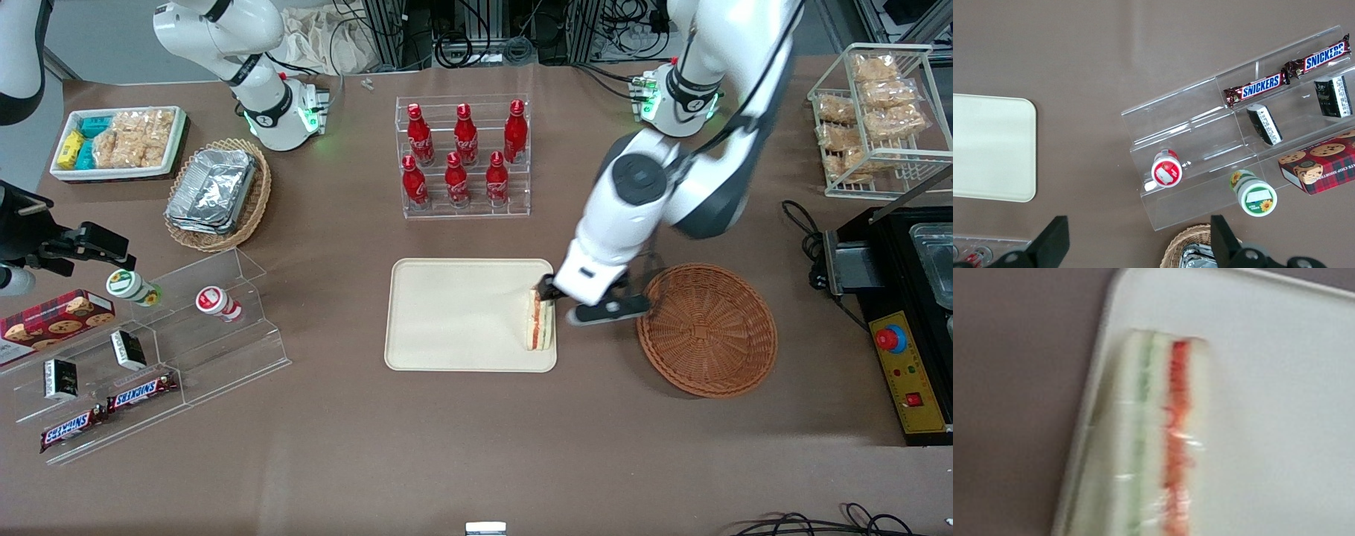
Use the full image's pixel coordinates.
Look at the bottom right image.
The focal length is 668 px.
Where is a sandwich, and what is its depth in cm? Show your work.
Pixel: (1147, 459)
Edges: (1086, 449), (1196, 463)
Size in pixels = √((1196 - 1086)² + (463 - 449)²) = 111 px
Actual size ≈ 6.5 cm
Depth = focal length · actual size / size in pixels = 668 · 6.5 / 111 = 39.1 cm
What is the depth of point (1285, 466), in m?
0.408
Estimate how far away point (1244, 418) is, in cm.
40.4
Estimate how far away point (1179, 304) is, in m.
0.396
